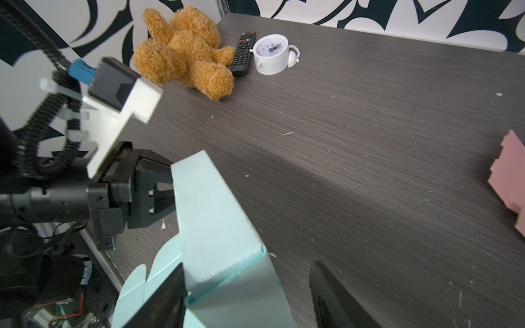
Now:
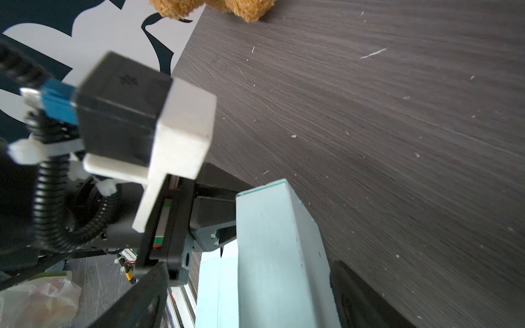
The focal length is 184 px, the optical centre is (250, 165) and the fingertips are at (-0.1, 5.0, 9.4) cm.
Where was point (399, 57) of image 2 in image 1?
[300, 137]
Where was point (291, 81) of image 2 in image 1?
[242, 141]
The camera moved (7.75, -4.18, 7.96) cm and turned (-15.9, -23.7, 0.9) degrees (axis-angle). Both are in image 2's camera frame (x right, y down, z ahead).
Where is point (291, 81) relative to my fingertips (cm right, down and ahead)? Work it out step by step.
Match in image 1: (242, 141)
Lens distortion: small
Corrected for the turn = (242, 141) rotated by (15.9, 23.7, -0.9) degrees = (324, 80)
Disparity in x = 324 - 291 = 33 px
Pixels from centre = 324 - 250 = 74 px
Depth = (focal length * move right - pixels from centre * move ahead) / disparity = (184 * 7.75 - 74 * 7.96) / 33 = (1426 - 589.04) / 33 = 836.96 / 33 = 25.4 cm
Right of the camera ≈ 5.7 cm
Down from the camera ≈ -10.9 cm
Offset = (right, down, depth) - fingertips = (5.7, -10.9, 25.4) - (-0.1, 5.0, 9.4) = (5.8, -15.9, 16.0) cm
Between the fingers? no
